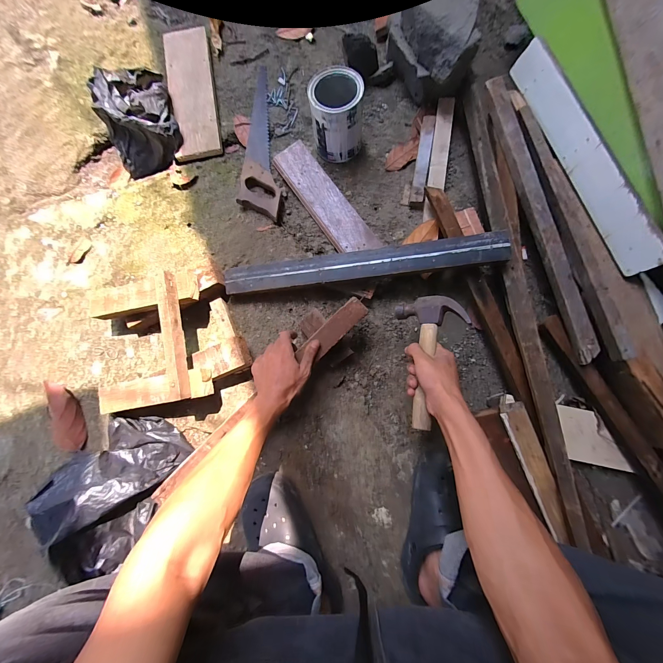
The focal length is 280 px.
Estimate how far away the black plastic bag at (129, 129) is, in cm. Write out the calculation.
Endpoints: (96, 67), (136, 180)
True span ≈ 28.1 cm
Span in pixels = √((136 − 96)² + (180 − 67)²) = 120 px
Distance = focal length × true span / span in pixels = 280 × 28.1 / 120 = 65.6 cm
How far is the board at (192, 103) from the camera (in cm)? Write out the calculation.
Endpoints: (184, 29), (200, 159)
True span ≈ 32.8 cm
Span in pixels = √((200 − 184)² + (159 − 29)²) = 131 px
Distance = focal length × true span / span in pixels = 280 × 32.8 / 131 = 70.1 cm
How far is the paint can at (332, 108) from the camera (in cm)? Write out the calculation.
Endpoints: (335, 66), (335, 163)
True span ≈ 21.3 cm
Span in pixels = 163 − 66 = 97 px
Distance = focal length × true span / span in pixels = 280 × 21.3 / 97 = 61.5 cm
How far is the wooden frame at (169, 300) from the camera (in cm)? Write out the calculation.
Endpoints: (98, 391), (251, 363)
True span ≈ 31.1 cm
Span in pixels = √((251 − 98)² + (391 − 363)²) = 156 px
Distance = focal length × true span / span in pixels = 280 × 31.1 / 156 = 55.8 cm
